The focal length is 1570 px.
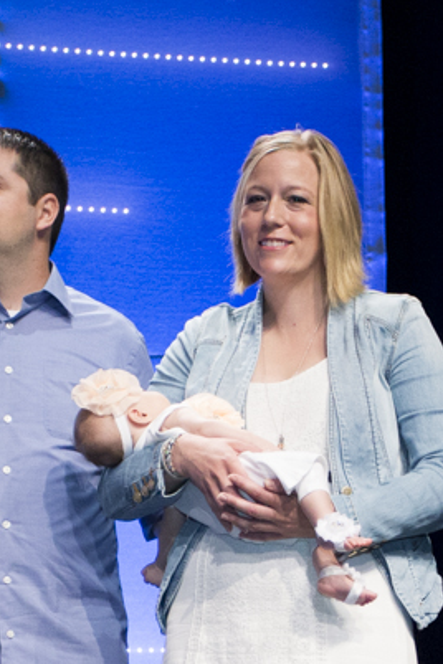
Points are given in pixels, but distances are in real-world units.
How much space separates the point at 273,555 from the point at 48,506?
47 cm

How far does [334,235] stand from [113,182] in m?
1.69

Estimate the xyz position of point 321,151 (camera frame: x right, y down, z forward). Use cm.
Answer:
(16, -28, 254)

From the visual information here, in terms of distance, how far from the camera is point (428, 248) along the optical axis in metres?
4.08

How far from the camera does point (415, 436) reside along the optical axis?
2.40m

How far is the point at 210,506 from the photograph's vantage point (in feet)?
7.51

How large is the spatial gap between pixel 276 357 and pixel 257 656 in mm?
507

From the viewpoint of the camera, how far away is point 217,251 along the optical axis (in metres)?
4.16

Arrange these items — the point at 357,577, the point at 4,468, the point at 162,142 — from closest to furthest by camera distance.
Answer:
the point at 357,577
the point at 4,468
the point at 162,142

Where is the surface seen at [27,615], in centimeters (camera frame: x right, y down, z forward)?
(-32, 46, 253)

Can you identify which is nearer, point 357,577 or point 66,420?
point 357,577

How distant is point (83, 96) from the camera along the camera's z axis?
4170 mm

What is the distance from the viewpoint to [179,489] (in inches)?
93.0

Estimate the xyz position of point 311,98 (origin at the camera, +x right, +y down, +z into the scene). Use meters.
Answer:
(0.24, -0.62, 4.33)

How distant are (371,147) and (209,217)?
0.46 meters

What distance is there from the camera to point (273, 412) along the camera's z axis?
8.03 ft

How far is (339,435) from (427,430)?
0.13 m

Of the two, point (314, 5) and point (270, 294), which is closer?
point (270, 294)

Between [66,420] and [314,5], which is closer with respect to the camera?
[66,420]

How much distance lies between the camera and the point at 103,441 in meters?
2.44

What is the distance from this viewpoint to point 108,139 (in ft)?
13.6

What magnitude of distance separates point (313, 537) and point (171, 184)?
78.5 inches

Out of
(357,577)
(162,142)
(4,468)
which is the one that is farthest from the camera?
(162,142)
